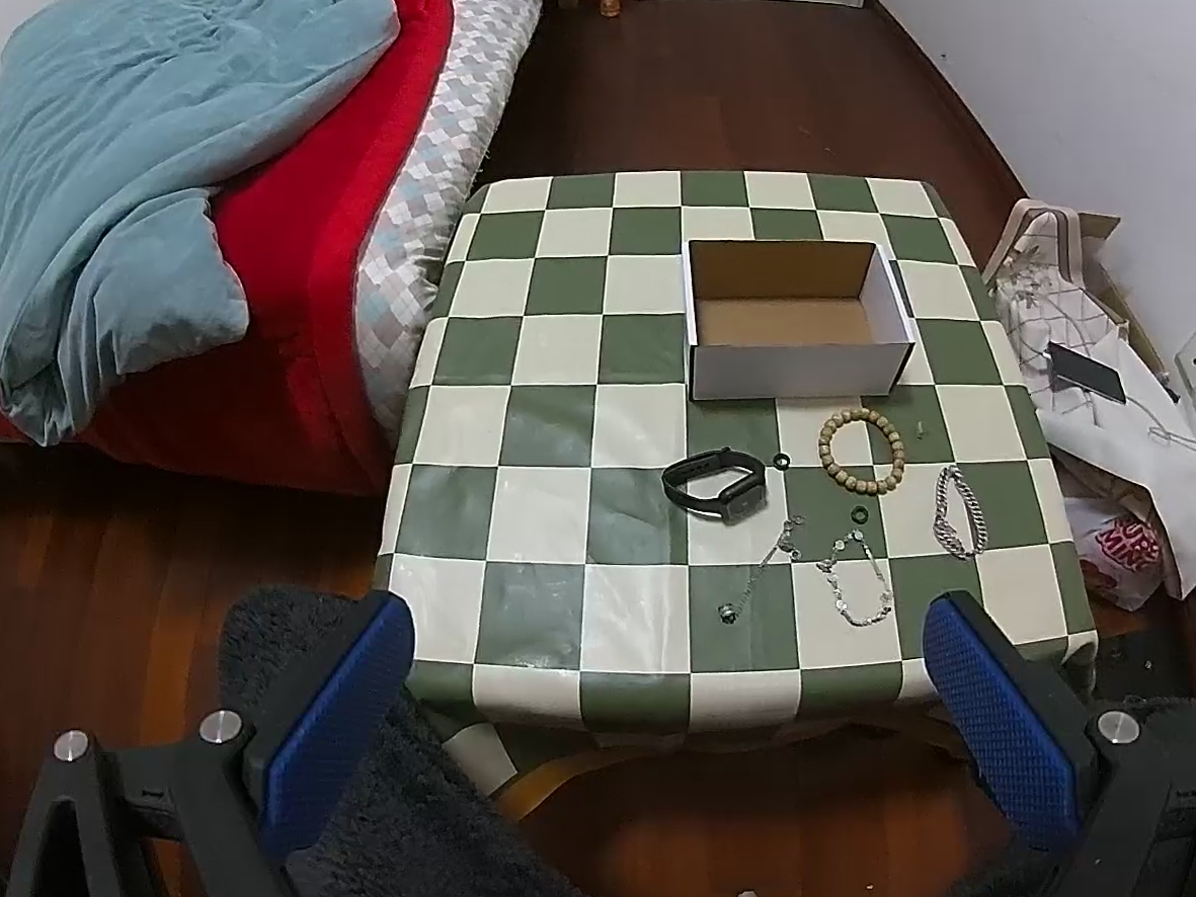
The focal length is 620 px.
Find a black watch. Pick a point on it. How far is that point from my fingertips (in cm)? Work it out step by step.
Where the fingertips would meet: pixel (663, 574), depth: about 13.1 cm
Black watch: pixel (741, 495), depth: about 44.0 cm
Ahead = object depth - fingertip depth = 44.0 - 13.1 = 30.9 cm
Right of the fingertips: about 5.5 cm
Down from the fingertips: about 2.4 cm
Straight-line distance = sqrt(ahead^2 + right^2 + down^2) = sqrt(30.9^2 + 5.5^2 + 2.4^2) = 31.5 cm
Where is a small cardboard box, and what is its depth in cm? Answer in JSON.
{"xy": [781, 317], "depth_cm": 56.5}
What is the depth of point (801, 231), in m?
0.634
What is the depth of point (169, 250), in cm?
47.5
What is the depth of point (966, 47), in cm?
142.8
